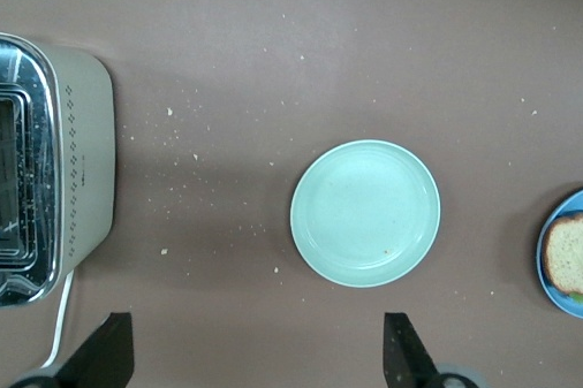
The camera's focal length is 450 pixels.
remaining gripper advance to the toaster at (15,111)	8.7 in
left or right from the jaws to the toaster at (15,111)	left
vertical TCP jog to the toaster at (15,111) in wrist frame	3.2 in up
